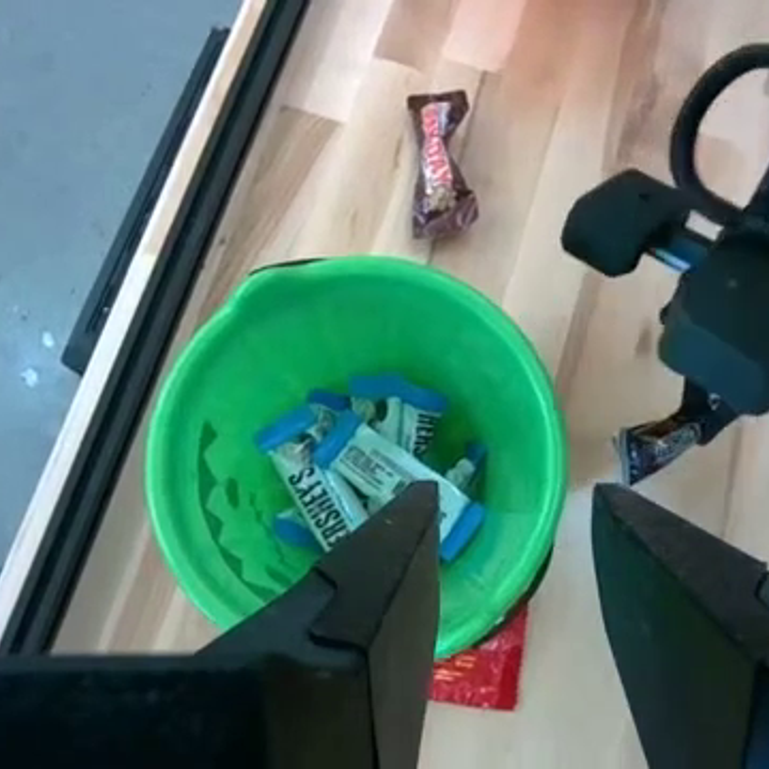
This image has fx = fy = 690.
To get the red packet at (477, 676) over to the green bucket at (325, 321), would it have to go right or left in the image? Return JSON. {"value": "left"}
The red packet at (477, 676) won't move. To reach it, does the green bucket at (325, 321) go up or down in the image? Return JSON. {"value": "down"}
